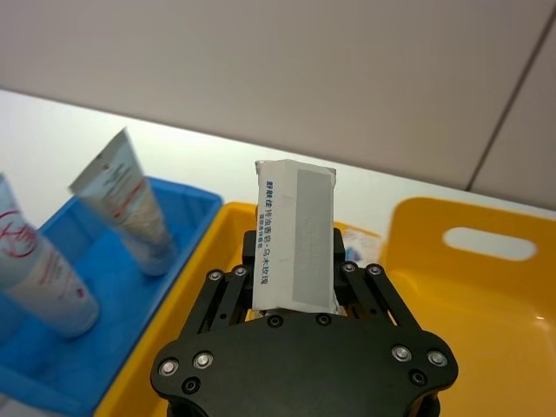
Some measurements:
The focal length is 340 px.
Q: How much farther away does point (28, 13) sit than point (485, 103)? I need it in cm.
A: Looks like 16.1cm.
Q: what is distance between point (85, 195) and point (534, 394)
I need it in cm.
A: It comes to 42.6cm.
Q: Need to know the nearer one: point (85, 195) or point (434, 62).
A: That would be point (85, 195).
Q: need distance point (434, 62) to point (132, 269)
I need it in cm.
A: Best guess: 42.5cm.
